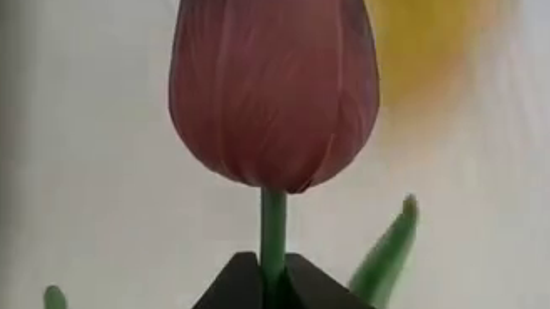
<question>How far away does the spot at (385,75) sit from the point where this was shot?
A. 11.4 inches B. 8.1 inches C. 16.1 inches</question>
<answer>A. 11.4 inches</answer>
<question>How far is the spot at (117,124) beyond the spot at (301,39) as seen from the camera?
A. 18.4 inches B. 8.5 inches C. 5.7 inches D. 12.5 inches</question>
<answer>B. 8.5 inches</answer>
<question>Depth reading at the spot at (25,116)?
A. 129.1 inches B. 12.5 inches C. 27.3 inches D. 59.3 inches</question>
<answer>B. 12.5 inches</answer>
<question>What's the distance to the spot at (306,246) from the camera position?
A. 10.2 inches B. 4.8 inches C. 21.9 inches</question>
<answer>A. 10.2 inches</answer>
